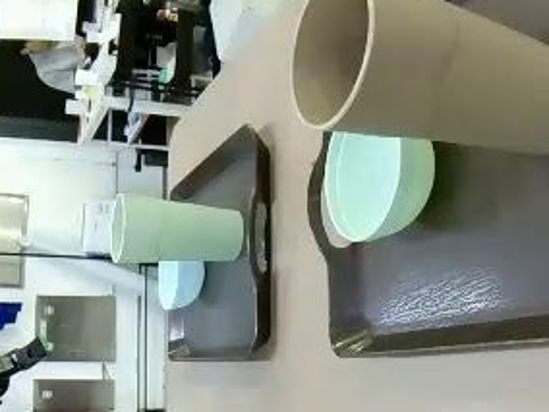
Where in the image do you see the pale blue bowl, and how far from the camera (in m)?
(182, 283), 0.96 meters
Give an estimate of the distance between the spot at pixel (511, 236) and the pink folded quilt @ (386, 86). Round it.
no pink folded quilt visible
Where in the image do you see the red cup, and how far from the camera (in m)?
not in frame
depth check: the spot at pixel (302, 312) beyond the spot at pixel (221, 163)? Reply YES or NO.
NO
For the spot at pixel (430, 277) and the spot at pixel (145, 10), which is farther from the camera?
the spot at pixel (145, 10)
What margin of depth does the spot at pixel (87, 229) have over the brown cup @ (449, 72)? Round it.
about 3.71 meters
